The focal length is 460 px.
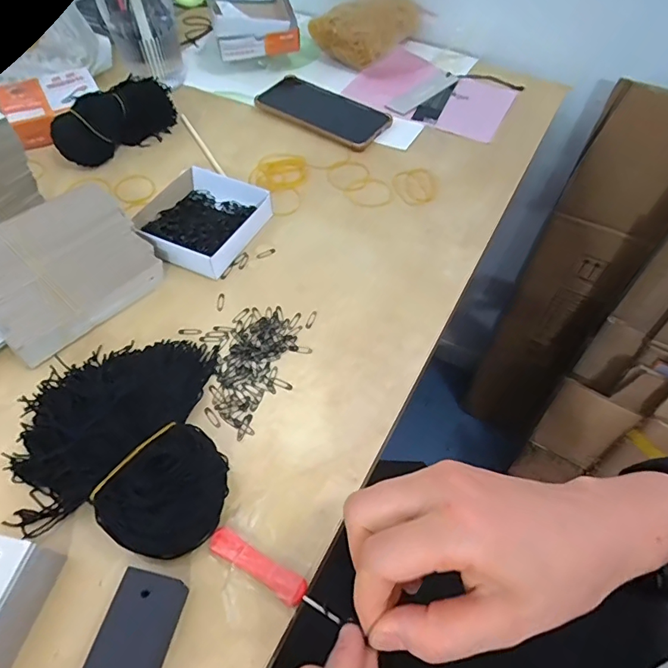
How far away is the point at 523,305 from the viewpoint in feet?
3.005

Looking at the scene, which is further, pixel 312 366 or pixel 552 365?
pixel 552 365

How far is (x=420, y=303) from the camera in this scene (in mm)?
409

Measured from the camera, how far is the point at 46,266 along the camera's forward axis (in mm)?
373

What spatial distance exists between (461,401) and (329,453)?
0.934 m

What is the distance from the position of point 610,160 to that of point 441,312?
55.2 cm

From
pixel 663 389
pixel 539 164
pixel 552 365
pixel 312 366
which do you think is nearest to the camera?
pixel 312 366

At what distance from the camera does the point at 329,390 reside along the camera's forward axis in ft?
1.155

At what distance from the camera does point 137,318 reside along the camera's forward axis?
0.398 m

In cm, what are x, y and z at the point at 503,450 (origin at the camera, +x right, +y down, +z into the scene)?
(41.8, 28.6, 113.5)

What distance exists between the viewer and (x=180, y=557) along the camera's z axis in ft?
0.918

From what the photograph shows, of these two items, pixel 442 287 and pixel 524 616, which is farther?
pixel 442 287

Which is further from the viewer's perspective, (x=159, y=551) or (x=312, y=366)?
(x=312, y=366)

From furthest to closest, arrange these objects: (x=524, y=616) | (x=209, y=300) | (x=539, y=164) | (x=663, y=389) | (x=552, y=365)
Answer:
(x=552, y=365) > (x=539, y=164) > (x=663, y=389) > (x=209, y=300) > (x=524, y=616)

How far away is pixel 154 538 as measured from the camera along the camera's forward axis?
0.265m

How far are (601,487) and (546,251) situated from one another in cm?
67.7

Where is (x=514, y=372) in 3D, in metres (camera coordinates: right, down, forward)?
(0.378, 0.082, 0.968)

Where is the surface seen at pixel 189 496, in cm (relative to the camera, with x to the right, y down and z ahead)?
(-8.5, 9.5, 27.0)

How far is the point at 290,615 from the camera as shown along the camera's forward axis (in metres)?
0.266

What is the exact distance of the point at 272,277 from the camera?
428 millimetres

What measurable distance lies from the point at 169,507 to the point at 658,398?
0.735 metres

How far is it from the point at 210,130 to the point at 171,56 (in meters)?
0.150

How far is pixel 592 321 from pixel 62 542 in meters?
0.836
